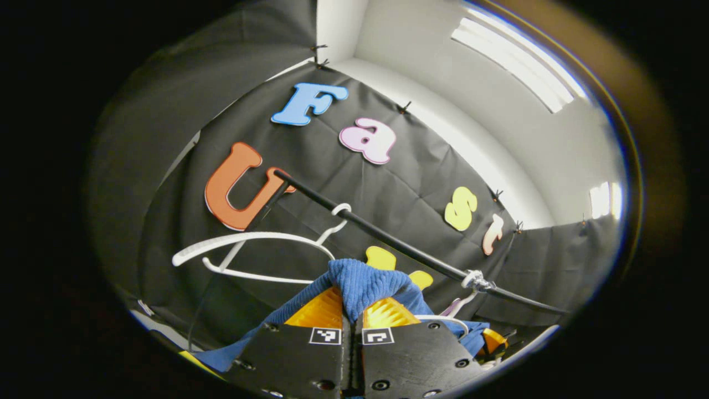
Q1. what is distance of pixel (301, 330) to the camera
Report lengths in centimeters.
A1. 6.1 cm

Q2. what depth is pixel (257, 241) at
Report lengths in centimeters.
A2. 48.6 cm

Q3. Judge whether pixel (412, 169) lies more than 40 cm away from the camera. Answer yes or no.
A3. Yes

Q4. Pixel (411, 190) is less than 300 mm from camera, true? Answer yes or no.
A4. No

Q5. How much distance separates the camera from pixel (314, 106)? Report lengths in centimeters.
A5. 62.2 cm

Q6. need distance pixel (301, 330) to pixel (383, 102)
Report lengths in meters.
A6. 0.919 m

